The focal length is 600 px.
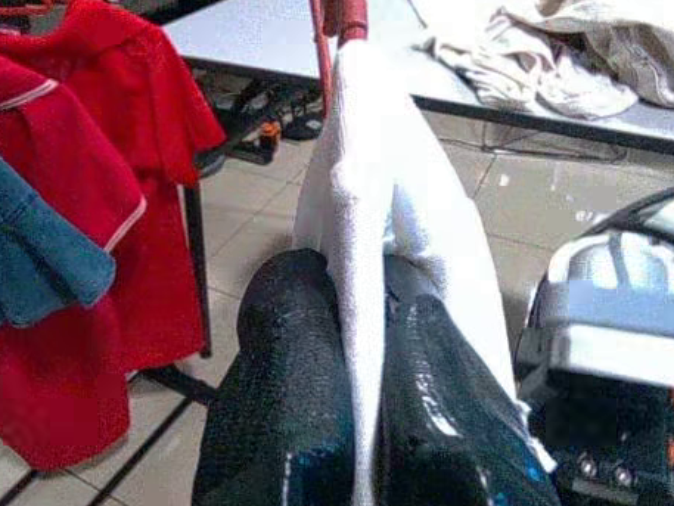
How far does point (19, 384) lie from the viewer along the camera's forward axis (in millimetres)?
856

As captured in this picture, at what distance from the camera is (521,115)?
708 millimetres

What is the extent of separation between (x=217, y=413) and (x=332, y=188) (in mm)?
31

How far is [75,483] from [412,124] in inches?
47.06

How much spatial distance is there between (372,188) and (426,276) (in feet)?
0.06

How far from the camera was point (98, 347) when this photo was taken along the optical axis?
859 millimetres

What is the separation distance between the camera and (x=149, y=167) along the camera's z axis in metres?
0.83

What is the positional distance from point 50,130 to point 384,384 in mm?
698

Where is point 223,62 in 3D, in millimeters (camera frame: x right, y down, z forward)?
(-162, -270, 837)

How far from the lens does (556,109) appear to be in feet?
2.30

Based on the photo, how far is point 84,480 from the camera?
1094mm

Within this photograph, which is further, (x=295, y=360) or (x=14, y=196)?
(x=14, y=196)

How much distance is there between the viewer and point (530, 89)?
70.7 centimetres

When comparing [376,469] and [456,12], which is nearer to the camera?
[376,469]

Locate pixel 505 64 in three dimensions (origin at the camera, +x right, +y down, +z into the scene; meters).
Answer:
(0.208, -0.236, 0.762)

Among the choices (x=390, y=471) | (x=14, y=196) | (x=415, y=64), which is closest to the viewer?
(x=390, y=471)

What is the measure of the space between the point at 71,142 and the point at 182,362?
0.75 m

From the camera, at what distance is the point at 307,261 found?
75 millimetres

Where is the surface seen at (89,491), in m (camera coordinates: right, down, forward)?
(-0.452, 0.435, 1.076)

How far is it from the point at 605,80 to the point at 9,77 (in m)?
0.68

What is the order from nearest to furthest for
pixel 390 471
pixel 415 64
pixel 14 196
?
pixel 390 471
pixel 14 196
pixel 415 64

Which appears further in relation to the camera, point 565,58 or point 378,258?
point 565,58

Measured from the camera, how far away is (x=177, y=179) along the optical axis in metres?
0.85
